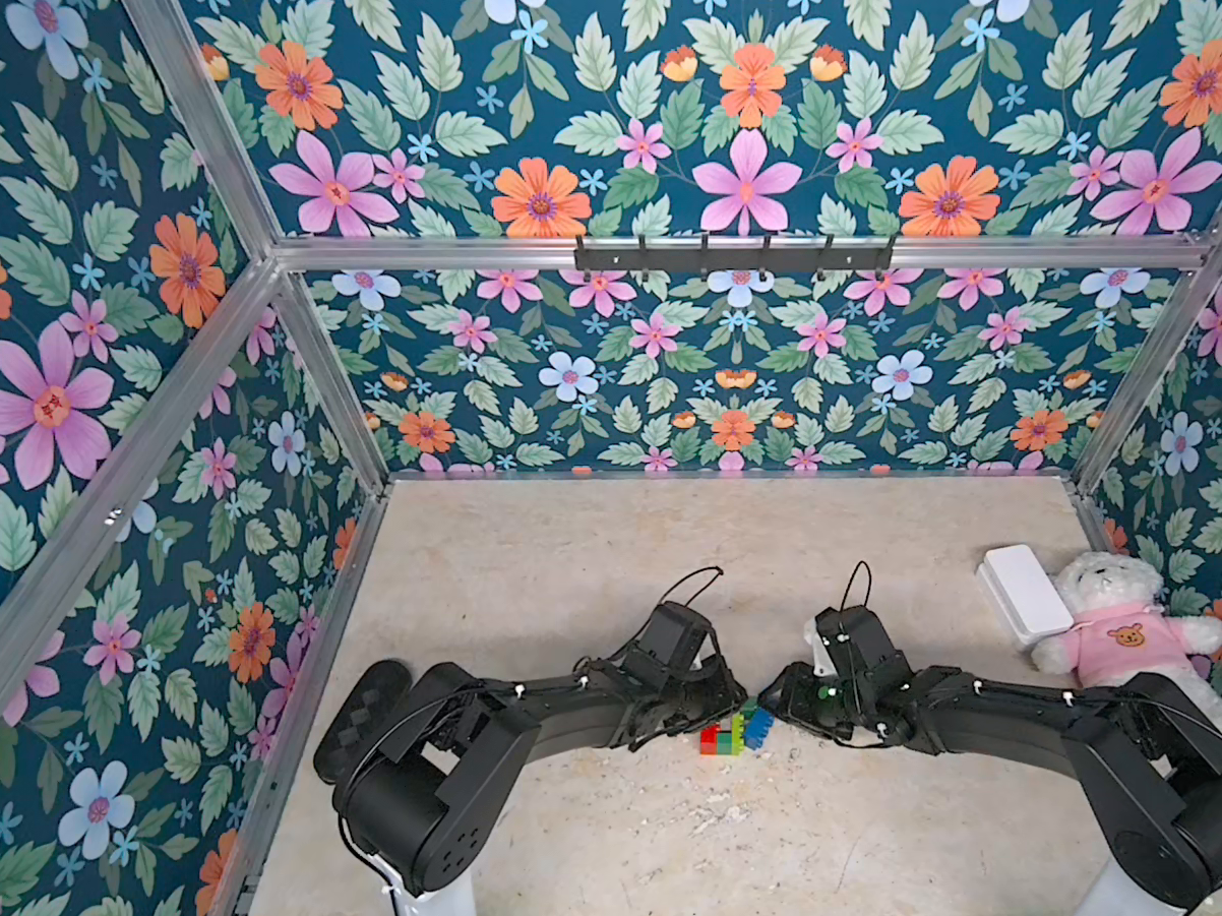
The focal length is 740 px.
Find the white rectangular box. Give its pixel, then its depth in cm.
(1023, 595), 102.5 cm
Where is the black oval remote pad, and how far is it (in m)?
(385, 687), 0.958 m
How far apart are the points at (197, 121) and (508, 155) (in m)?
0.331
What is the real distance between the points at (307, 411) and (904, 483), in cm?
92.3
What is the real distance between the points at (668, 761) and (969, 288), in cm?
74.2
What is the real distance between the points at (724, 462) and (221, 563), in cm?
72.9
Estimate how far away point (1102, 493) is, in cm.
123.4
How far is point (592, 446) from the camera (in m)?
1.210
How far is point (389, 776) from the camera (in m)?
0.499
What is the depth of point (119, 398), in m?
0.732
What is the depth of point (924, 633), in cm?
104.2
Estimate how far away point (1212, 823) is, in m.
0.480
